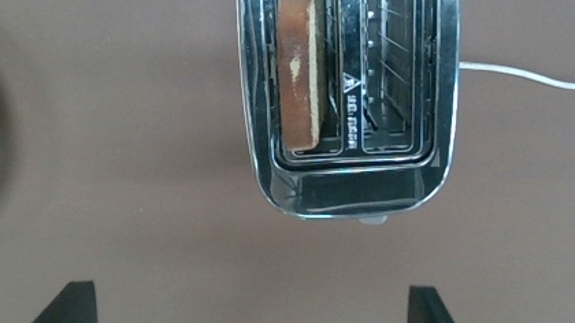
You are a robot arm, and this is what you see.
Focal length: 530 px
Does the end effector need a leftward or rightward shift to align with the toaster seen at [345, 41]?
Right for the toaster seen at [345, 41].
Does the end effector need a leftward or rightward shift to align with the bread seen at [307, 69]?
Right for the bread seen at [307, 69].
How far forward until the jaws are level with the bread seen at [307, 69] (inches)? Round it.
Around 6 in forward.
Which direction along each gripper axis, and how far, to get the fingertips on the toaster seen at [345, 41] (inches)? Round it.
Move 2 in right, 3 in up and 8 in forward.
